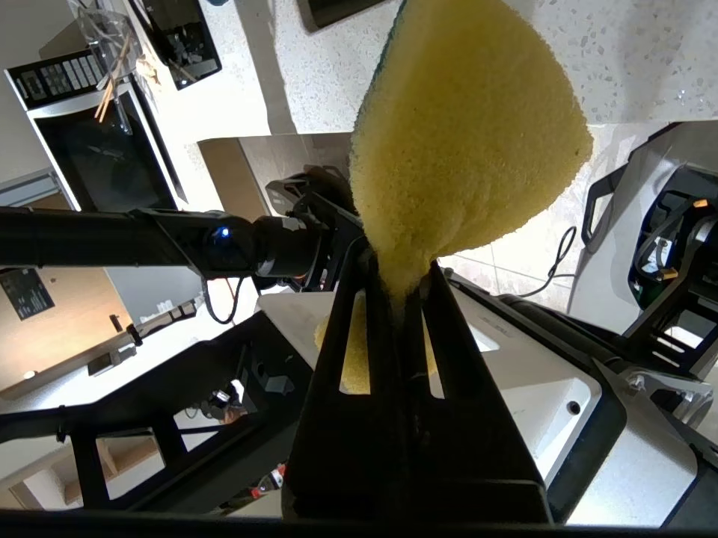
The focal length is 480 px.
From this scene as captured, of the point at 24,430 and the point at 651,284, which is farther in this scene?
the point at 651,284

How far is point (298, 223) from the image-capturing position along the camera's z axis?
2.218ft

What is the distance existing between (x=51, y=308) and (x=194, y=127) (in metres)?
2.64

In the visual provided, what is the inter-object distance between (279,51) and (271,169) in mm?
2629

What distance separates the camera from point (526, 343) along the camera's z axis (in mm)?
440

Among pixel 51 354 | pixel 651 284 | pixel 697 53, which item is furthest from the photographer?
pixel 51 354

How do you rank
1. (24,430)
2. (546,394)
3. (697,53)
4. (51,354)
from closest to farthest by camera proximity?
(697,53) → (24,430) → (546,394) → (51,354)

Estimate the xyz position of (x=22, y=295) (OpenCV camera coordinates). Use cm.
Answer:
(-210.4, 16.5, 293.3)

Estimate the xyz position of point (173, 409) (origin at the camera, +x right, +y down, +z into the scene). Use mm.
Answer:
(-124, 94, 318)

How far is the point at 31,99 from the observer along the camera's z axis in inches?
45.97

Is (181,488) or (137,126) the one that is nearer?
(181,488)

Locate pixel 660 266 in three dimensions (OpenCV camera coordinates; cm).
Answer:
(59.3, -0.6, 96.8)

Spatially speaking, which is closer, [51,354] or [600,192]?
[600,192]

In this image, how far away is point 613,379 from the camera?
418 mm

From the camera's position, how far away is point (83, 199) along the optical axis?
4.317 feet

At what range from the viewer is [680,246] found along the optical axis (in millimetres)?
928

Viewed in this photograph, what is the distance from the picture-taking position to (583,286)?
111.7 centimetres

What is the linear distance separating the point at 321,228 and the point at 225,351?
0.38 metres

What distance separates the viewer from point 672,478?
0.34 meters

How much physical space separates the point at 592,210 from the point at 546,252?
0.46 m

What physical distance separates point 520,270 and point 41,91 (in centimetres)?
145.9

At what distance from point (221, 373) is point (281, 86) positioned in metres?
0.38

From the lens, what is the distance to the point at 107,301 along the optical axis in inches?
125.51
